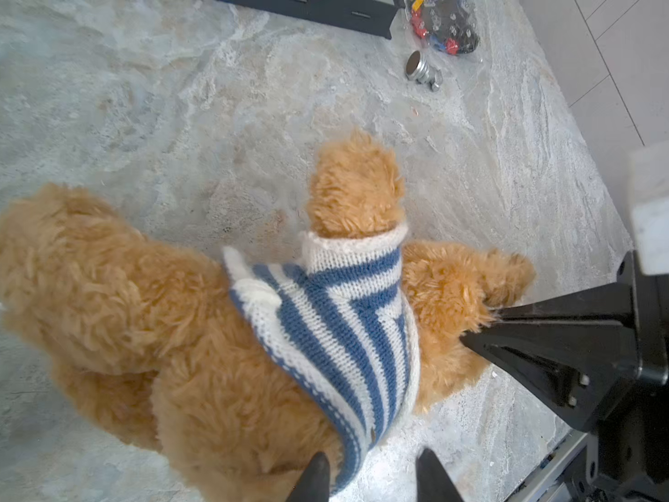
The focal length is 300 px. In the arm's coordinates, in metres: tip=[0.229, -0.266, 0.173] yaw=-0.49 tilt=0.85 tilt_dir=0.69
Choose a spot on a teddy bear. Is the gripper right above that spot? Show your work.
Teddy bear: at (161, 329)
Spot straight below the gripper: (339, 452)
Error right in the picture ≈ -0.068 m
Error up in the picture ≈ 0.044 m
Picture right, in the arm's axes = (cos(yaw), sin(yaw)) = (cos(-0.49), sin(-0.49)) = (0.882, -0.471)
Picture up, in the arm's axes = (-sin(yaw), cos(yaw)) = (0.471, 0.882)
Move = error right × picture right + error up × picture up = -0.068 × (0.882, -0.471) + 0.044 × (0.471, 0.882) = (-0.039, 0.071) m
Target = tip + move = (0.229, -0.266) + (-0.039, 0.071) = (0.190, -0.195) m
Distance to move = √((-0.039)² + 0.071²) = 0.081 m
Lined up (within 0.02 m)? 0.081 ≥ 0.02, so no
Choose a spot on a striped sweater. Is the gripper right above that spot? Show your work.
Striped sweater: at (328, 314)
Spot straight below the gripper: (339, 452)
Error right in the picture ≈ -0.009 m
Error up in the picture ≈ 0.049 m
Picture right, in the arm's axes = (cos(yaw), sin(yaw)) = (cos(-0.49), sin(-0.49)) = (0.882, -0.471)
Picture up, in the arm's axes = (-sin(yaw), cos(yaw)) = (0.471, 0.882)
Move = error right × picture right + error up × picture up = -0.009 × (0.882, -0.471) + 0.049 × (0.471, 0.882) = (0.015, 0.047) m
Target = tip + move = (0.229, -0.266) + (0.015, 0.047) = (0.244, -0.219) m
Distance to move = √(0.015² + 0.047²) = 0.049 m
Lined up (within 0.02 m)? 0.049 ≥ 0.02, so no
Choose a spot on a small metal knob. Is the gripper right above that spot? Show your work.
Small metal knob: at (422, 73)
Spot straight below the gripper: (339, 452)
Error right in the picture ≈ 0.131 m
Error up in the picture ≈ 0.366 m
Picture right, in the arm's axes = (cos(yaw), sin(yaw)) = (cos(-0.49), sin(-0.49)) = (0.882, -0.471)
Picture up, in the arm's axes = (-sin(yaw), cos(yaw)) = (0.471, 0.882)
Move = error right × picture right + error up × picture up = 0.131 × (0.882, -0.471) + 0.366 × (0.471, 0.882) = (0.288, 0.261) m
Target = tip + move = (0.229, -0.266) + (0.288, 0.261) = (0.517, -0.005) m
Distance to move = √(0.288² + 0.261²) = 0.389 m
Lined up (within 0.02 m)? 0.389 ≥ 0.02, so no
